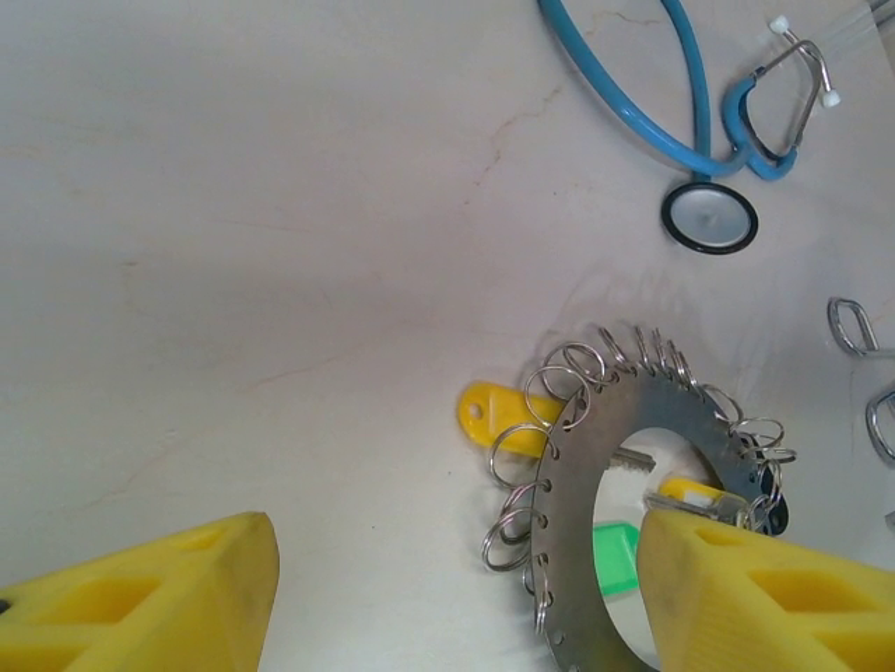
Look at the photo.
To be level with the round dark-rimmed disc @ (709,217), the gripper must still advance 210 millimeters.
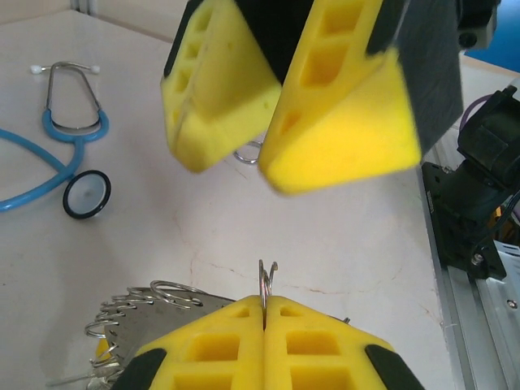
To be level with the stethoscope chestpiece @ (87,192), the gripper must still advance 190 millimeters.
